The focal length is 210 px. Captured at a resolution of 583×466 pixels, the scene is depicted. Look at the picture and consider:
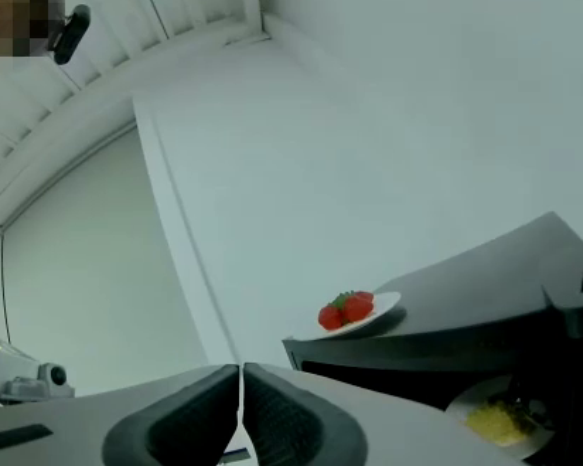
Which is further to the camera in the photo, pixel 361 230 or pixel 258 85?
pixel 258 85

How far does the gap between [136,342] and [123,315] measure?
15.1cm

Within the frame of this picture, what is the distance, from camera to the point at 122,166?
1052 millimetres

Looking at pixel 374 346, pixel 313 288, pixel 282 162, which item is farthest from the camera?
pixel 282 162

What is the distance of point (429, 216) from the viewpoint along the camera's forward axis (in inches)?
32.00

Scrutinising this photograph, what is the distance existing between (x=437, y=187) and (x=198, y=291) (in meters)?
1.004

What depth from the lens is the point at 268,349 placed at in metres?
0.675

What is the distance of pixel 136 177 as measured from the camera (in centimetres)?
102.2

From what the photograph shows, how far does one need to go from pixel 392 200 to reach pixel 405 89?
0.423m

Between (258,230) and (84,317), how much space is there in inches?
42.17

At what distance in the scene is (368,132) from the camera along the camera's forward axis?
94.3 cm

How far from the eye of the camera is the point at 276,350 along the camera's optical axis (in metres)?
0.675

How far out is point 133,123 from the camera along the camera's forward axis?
1.160 m

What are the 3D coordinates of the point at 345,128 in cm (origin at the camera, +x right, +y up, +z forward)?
(25.5, 47.4, 95.3)

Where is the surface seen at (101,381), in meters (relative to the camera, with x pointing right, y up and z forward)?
(-0.951, -0.754, 0.665)

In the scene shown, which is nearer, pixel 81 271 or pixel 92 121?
pixel 81 271

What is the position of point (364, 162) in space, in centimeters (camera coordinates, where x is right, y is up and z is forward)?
(30.7, 29.5, 89.4)

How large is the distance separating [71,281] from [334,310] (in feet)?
4.671

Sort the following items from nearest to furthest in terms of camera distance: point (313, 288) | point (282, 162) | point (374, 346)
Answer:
point (374, 346) → point (313, 288) → point (282, 162)

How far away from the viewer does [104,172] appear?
1042mm

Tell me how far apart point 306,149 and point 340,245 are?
1.433 feet

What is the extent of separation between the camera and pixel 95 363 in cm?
69.1
